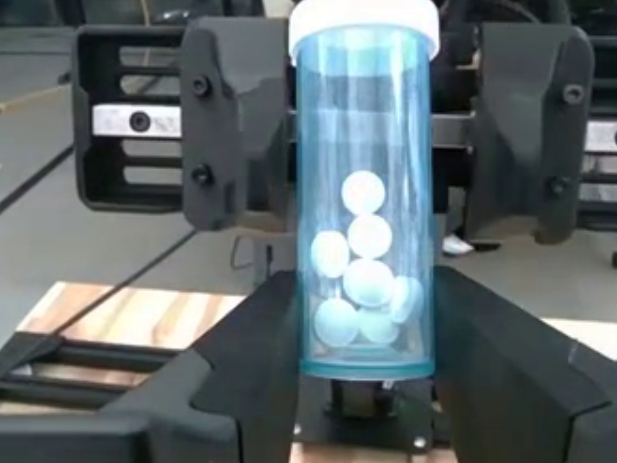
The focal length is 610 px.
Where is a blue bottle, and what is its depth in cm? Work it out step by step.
Position in the image: (362, 25)
Opposite edges: (299, 182), (430, 182)
Apparent span = 430 - 299 = 131 px
Real span ≈ 2.2 cm
Distance = focal length × real span / apparent span = 610 × 2.2 / 131 = 10.2 cm
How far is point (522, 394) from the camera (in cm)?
6.7
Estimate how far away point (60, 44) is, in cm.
506.3
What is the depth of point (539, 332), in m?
0.077
